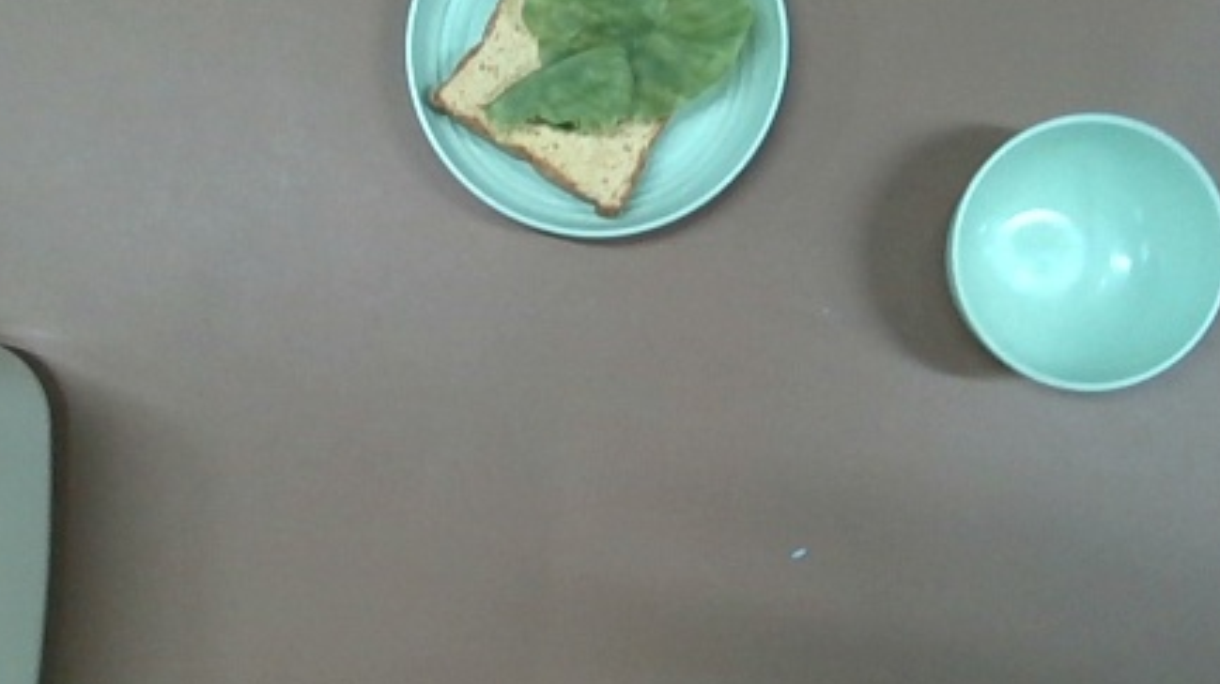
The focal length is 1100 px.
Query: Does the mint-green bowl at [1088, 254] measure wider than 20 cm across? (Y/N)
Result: N
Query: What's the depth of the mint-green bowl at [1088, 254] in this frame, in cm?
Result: 57
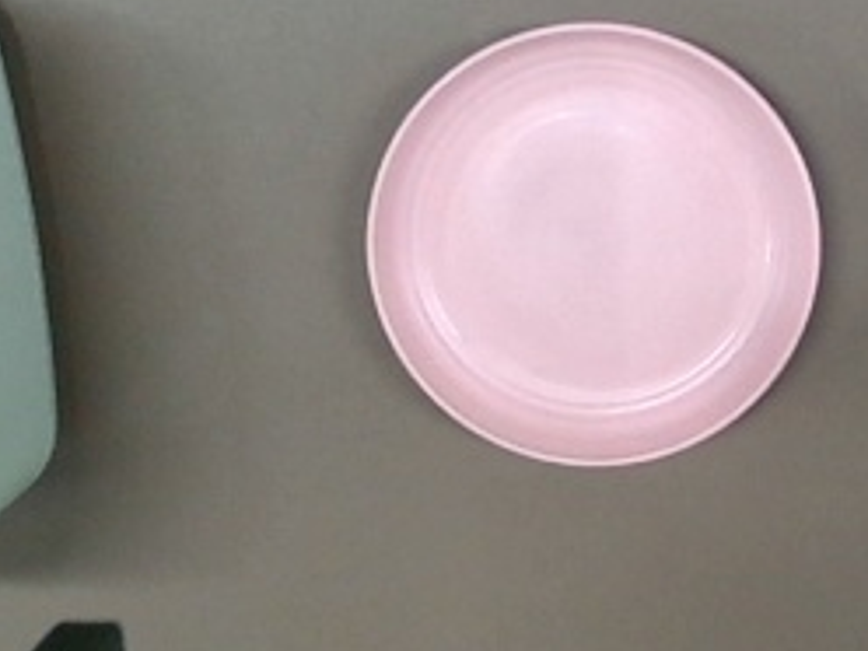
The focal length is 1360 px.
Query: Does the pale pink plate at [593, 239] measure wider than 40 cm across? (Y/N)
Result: N
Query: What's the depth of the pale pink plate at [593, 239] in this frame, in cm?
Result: 62
